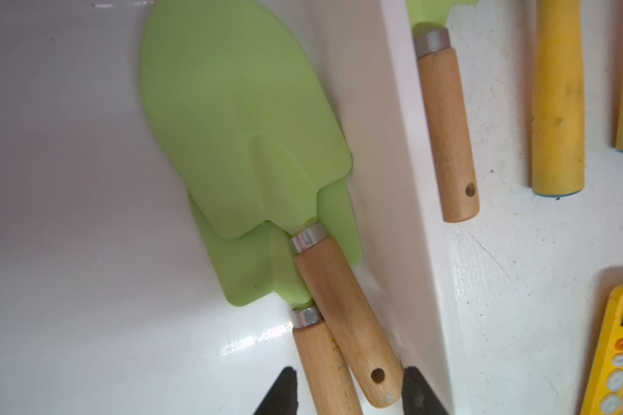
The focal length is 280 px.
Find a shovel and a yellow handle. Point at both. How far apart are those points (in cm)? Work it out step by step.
Shovel: pixel (245, 126), depth ≈ 12.2 cm
Yellow handle: pixel (559, 96), depth ≈ 14.1 cm
Difference across the image ≈ 15.6 cm
Depth difference = 14.1 − 12.2 = 1.9 cm
Straight-line distance = √(difference across the image² + depth difference²) = √(15.6² + 1.9²) = 15.7 cm
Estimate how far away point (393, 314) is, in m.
0.14
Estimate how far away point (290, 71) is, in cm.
12.1
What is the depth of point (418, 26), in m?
0.13
